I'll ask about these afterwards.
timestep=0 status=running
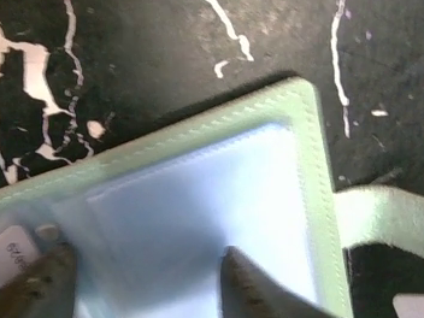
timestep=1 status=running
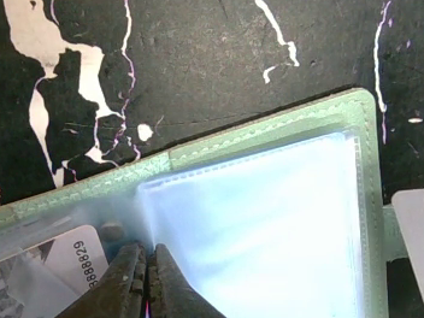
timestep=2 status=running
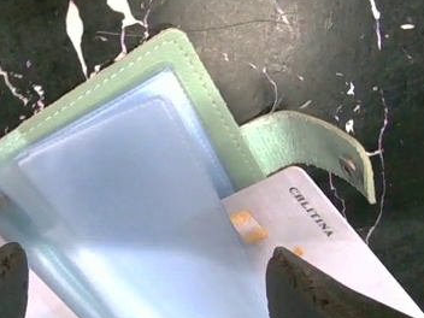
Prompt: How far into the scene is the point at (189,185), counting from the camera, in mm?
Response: 176

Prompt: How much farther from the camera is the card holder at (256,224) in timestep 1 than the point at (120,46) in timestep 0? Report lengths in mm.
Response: 25

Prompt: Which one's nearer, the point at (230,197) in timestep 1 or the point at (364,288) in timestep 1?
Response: point at (230,197) in timestep 1

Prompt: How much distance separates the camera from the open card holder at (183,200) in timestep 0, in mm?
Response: 139

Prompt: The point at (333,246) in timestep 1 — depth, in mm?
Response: 161

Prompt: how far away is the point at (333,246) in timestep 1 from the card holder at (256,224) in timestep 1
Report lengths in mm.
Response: 27

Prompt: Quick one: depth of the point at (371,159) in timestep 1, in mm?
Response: 157

